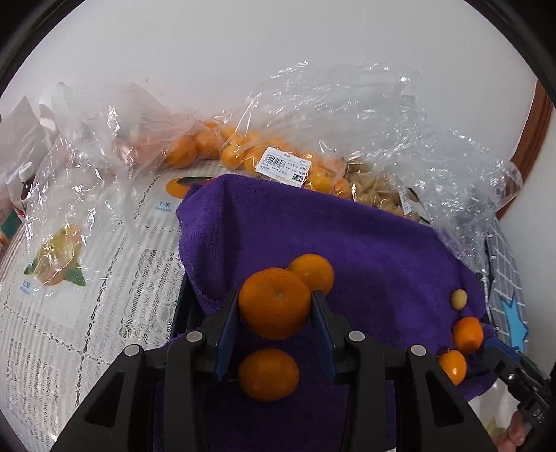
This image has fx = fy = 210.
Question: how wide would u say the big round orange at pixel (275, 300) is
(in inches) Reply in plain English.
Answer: Edge to edge, the big round orange at pixel (275, 300) spans 1.5 in.

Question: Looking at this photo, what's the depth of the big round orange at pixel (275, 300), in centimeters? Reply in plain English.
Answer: Measured from the camera, the big round orange at pixel (275, 300) is 10.2 cm away.

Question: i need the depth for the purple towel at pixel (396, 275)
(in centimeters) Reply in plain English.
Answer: The distance between the lens and the purple towel at pixel (396, 275) is 19.6 cm.

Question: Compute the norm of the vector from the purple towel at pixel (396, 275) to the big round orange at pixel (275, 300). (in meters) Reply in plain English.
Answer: The vector from the purple towel at pixel (396, 275) to the big round orange at pixel (275, 300) has a length of 0.159 m.

